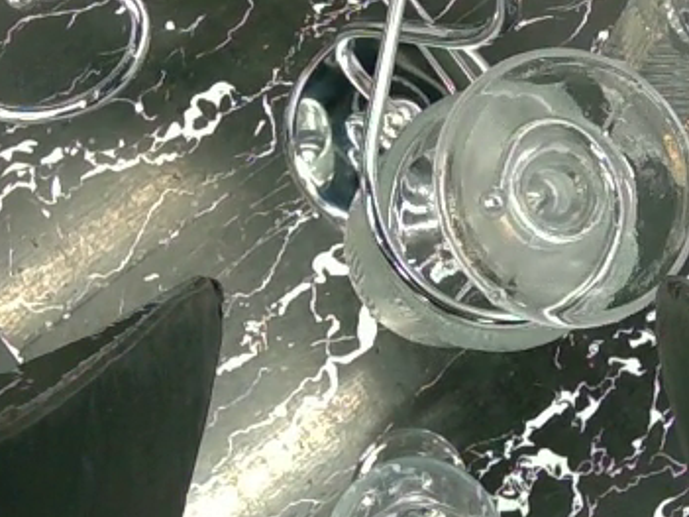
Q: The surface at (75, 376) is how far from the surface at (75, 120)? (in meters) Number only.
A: 0.444
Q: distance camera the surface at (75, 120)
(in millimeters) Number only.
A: 510
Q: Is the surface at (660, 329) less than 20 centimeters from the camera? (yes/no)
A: yes
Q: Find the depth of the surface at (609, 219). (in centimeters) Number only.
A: 14.9
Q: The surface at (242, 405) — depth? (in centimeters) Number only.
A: 48.7
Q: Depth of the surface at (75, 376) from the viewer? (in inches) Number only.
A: 4.0
